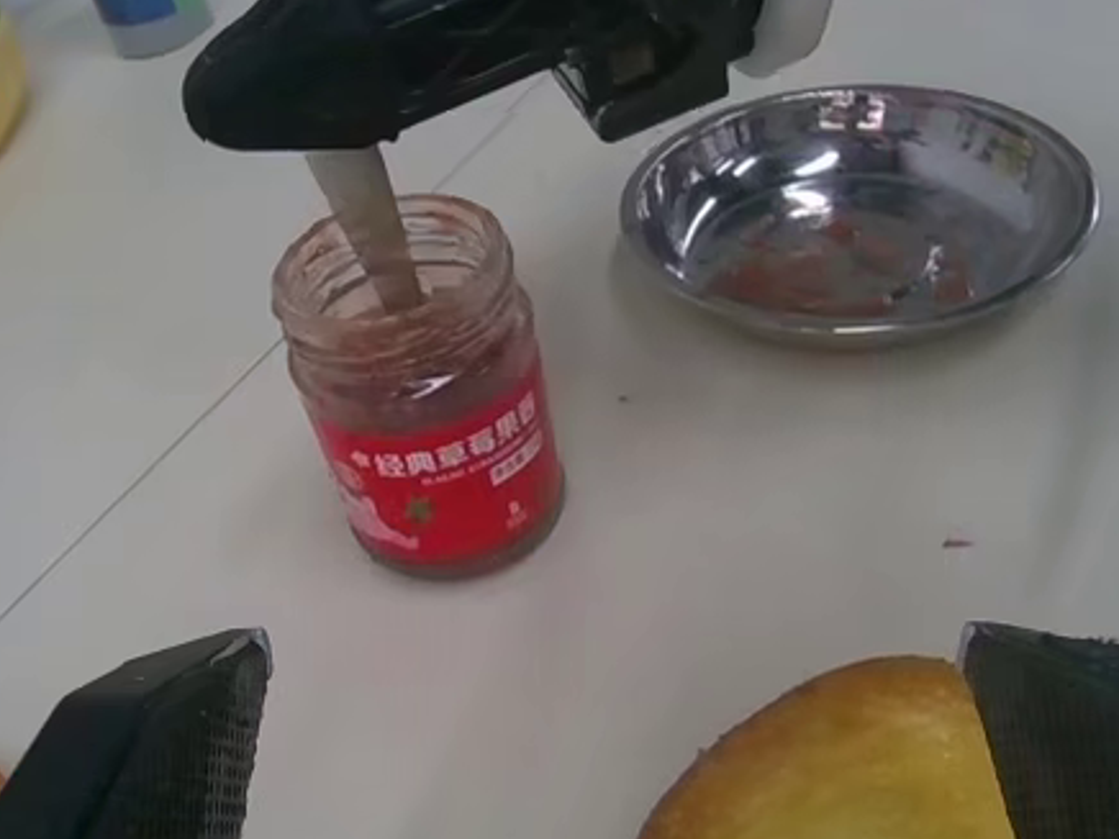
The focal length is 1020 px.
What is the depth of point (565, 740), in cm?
22.2
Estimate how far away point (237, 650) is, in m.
0.094
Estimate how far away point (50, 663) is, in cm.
26.1
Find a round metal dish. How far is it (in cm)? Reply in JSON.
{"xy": [850, 216], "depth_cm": 33.3}
